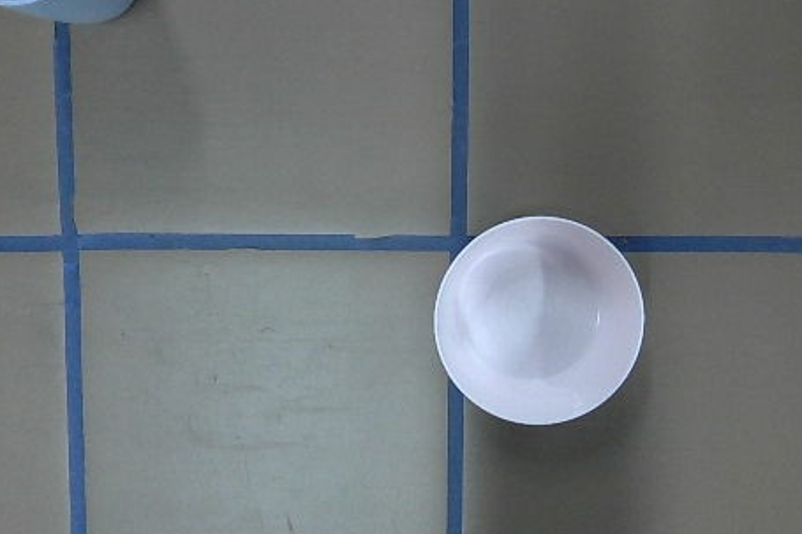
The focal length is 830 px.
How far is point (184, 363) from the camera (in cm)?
51.8
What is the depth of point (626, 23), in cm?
49.0
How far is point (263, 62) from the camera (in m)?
0.494
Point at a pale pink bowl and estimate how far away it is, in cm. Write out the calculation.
Location: (540, 321)
Edge pixels: (434, 321), (646, 321)
Size in pixels = 646 - 434 = 212 px
Actual size: about 12.1 cm
Depth = focal length * actual size / size in pixels = 830 * 12.1 / 212 = 47.4 cm
